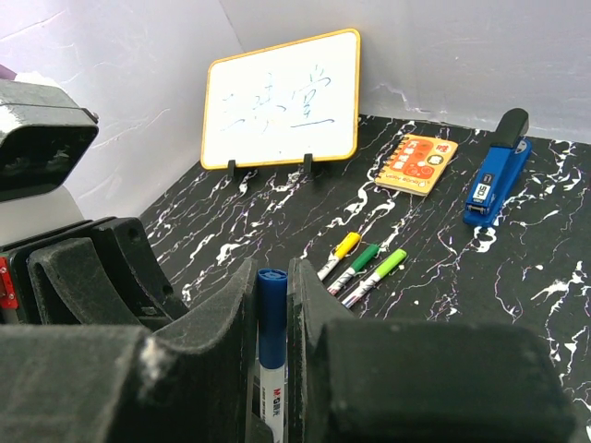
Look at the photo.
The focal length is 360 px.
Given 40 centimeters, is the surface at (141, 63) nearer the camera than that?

No

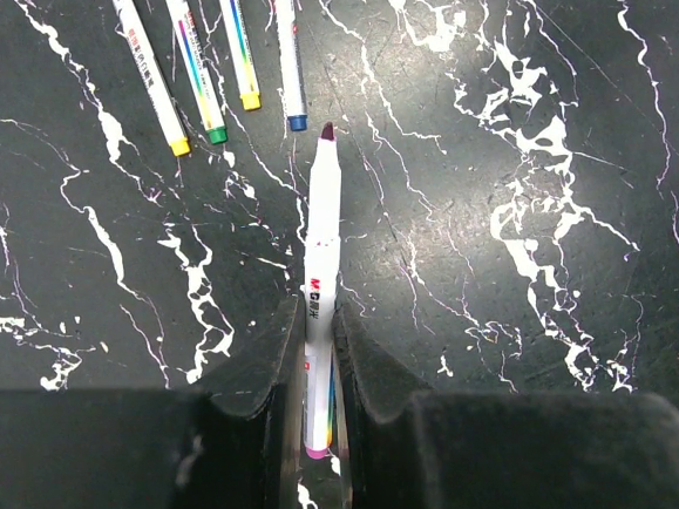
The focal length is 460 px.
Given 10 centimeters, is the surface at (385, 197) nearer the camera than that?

No

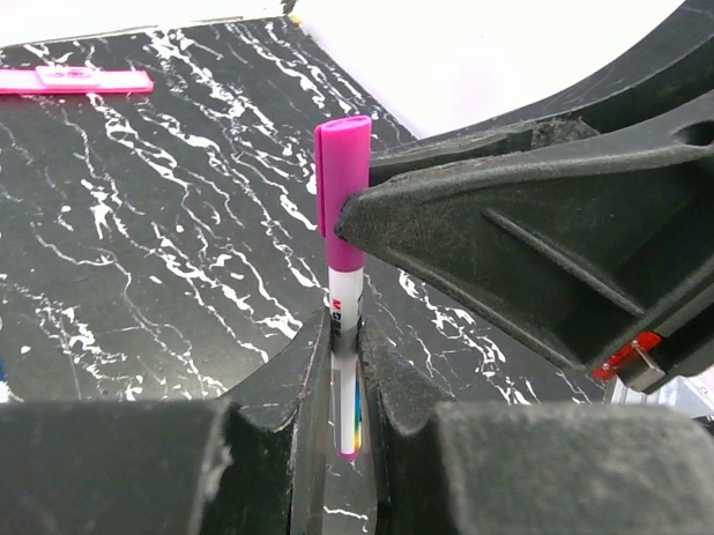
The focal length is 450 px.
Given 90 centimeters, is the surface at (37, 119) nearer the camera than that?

Yes

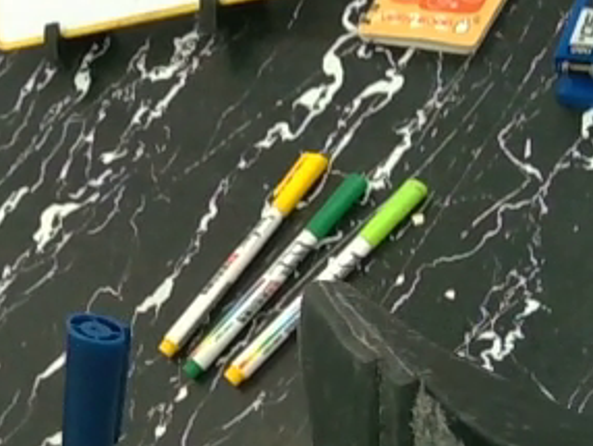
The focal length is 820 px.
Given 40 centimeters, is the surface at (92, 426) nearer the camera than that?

Yes

